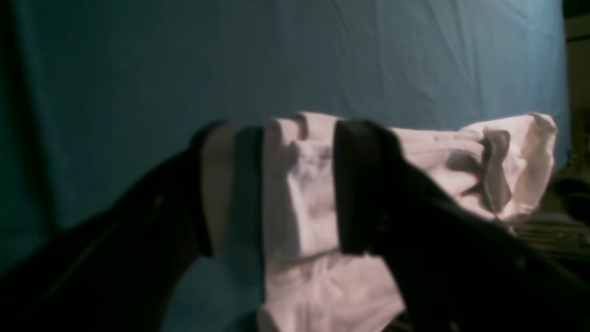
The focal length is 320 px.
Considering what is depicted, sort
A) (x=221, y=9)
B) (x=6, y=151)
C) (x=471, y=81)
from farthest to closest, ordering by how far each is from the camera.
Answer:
(x=471, y=81) → (x=221, y=9) → (x=6, y=151)

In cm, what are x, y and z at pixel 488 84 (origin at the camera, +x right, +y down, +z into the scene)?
(32.4, -13.7, 53.0)

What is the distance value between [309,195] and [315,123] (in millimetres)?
50

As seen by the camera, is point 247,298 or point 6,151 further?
point 247,298

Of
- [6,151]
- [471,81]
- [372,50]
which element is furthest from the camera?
[471,81]

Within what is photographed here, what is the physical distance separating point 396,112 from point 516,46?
52.0 cm

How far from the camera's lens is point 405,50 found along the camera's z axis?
13.54 inches

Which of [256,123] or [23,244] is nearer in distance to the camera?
[23,244]

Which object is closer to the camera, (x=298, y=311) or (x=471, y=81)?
(x=298, y=311)

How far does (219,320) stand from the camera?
19.3 cm

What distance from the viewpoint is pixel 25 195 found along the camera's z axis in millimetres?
136

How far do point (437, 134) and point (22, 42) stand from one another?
0.367m

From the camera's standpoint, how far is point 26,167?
136 mm

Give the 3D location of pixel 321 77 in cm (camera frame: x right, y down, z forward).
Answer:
(2.1, -7.2, 25.8)

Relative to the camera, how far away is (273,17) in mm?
227

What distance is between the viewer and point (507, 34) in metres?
0.614

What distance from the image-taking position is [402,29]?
1.125 feet

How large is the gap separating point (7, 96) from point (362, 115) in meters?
0.243

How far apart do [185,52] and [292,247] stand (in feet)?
0.449

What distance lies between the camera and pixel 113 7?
160 mm

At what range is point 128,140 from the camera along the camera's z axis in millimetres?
164

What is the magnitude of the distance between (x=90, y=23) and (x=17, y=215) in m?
0.095

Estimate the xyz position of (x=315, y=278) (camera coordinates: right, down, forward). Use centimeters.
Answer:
(1.5, 8.4, 23.4)
